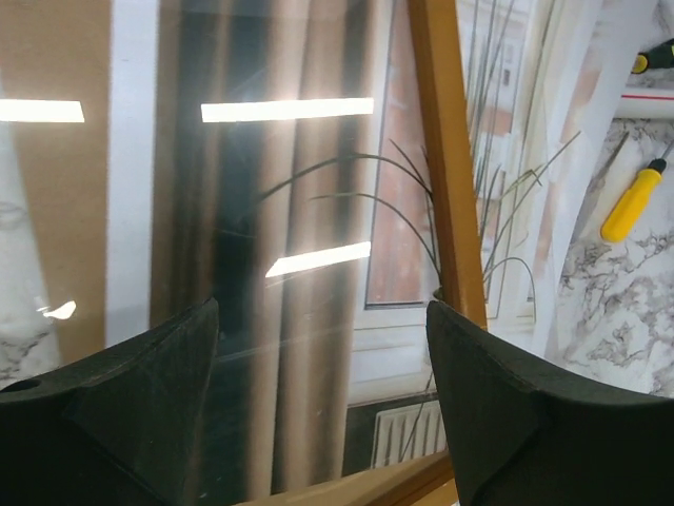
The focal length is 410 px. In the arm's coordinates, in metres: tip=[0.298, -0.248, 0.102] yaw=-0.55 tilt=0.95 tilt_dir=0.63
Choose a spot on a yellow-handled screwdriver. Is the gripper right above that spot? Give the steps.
Yellow-handled screwdriver: pixel (630, 206)
Spot straight below the gripper: (264, 292)
Gap right in the picture ≈ 0.335 m
Gap up in the picture ≈ 0.060 m
Picture right, in the arm's axes = (cos(yaw), sin(yaw)) = (cos(-0.55), sin(-0.55)) = (0.853, -0.523)
Picture up, in the arm's axes = (-sin(yaw), cos(yaw)) = (0.523, 0.853)
Move = gap right · picture right + gap up · picture up = 0.335 · (0.853, -0.523) + 0.060 · (0.523, 0.853) = (0.317, -0.124) m
Target = tip + move = (0.298, -0.248) + (0.317, -0.124) = (0.615, -0.372) m
Length of the move = √(0.317² + (-0.124)²) = 0.340 m
Lined up (within 0.02 m)? 0.340 ≥ 0.02, so no
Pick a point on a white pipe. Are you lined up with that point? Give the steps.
White pipe: pixel (639, 102)
Spot straight below the gripper: (264, 292)
Gap right in the picture ≈ 0.323 m
Gap up in the picture ≈ 0.145 m
Picture right, in the arm's axes = (cos(yaw), sin(yaw)) = (cos(-0.55), sin(-0.55)) = (0.853, -0.523)
Picture up, in the arm's axes = (-sin(yaw), cos(yaw)) = (0.523, 0.853)
Move = gap right · picture right + gap up · picture up = 0.323 · (0.853, -0.523) + 0.145 · (0.523, 0.853) = (0.351, -0.045) m
Target = tip + move = (0.298, -0.248) + (0.351, -0.045) = (0.649, -0.293) m
Length of the move = √(0.351² + (-0.045)²) = 0.354 m
Lined up (within 0.02 m)? 0.354 ≥ 0.02, so no
